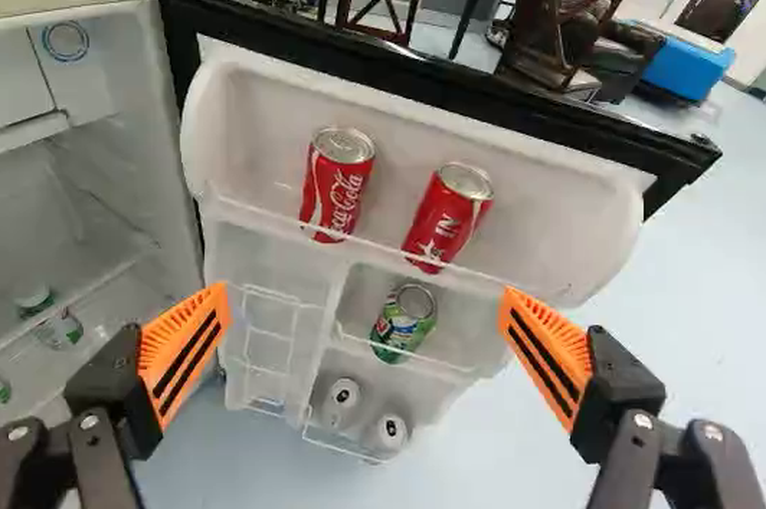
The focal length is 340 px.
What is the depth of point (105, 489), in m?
0.08
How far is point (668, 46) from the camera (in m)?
2.98
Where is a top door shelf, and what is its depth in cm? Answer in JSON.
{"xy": [549, 204], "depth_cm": 33.3}
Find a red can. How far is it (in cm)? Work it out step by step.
Location: (337, 186)
Opposite edges: (329, 242), (345, 128)
Apparent size = √((345 − 329)² + (242 − 128)²) = 115 px
Physical size ≈ 10.8 cm
Depth = focal length × physical size / apparent size = 340 × 10.8 / 115 = 31.9 cm
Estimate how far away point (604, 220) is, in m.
0.30
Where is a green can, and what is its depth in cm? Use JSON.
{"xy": [405, 324], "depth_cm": 41.0}
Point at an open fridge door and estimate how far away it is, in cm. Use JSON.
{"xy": [412, 74], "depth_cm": 27.9}
